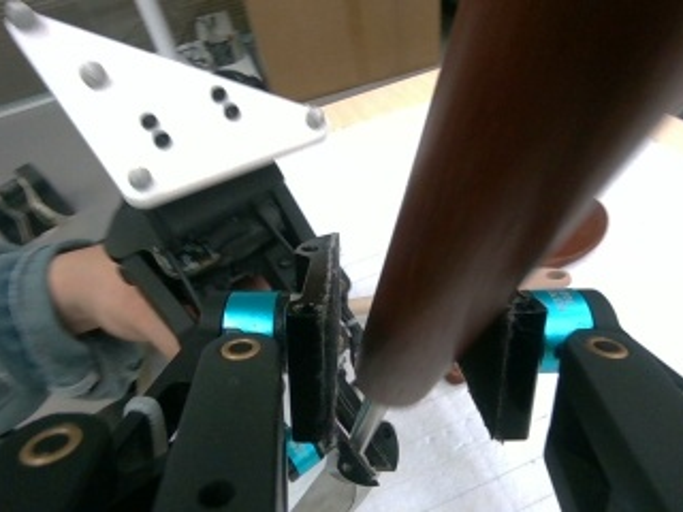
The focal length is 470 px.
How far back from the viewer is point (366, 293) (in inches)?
14.79

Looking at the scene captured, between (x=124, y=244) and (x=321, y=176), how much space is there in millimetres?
342

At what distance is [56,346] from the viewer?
248 mm

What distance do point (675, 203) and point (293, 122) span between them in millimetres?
391

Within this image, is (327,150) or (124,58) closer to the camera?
(124,58)

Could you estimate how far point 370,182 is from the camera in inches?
18.60

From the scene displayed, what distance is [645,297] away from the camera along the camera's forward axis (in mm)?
332

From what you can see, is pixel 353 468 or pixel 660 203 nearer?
pixel 353 468

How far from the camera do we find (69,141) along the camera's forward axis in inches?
82.76

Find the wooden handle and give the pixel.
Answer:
(521,161)

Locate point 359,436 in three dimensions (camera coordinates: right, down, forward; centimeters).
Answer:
(0.6, 5.9, 15.3)

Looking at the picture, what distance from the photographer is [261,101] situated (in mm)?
134

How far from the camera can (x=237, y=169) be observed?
12.6cm

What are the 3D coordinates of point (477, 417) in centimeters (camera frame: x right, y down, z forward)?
(8.6, 10.2, 29.3)

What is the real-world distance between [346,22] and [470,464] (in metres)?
1.772

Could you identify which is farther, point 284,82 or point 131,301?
point 284,82

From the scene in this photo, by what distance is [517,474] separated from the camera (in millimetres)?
266

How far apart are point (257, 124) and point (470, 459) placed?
0.238 meters
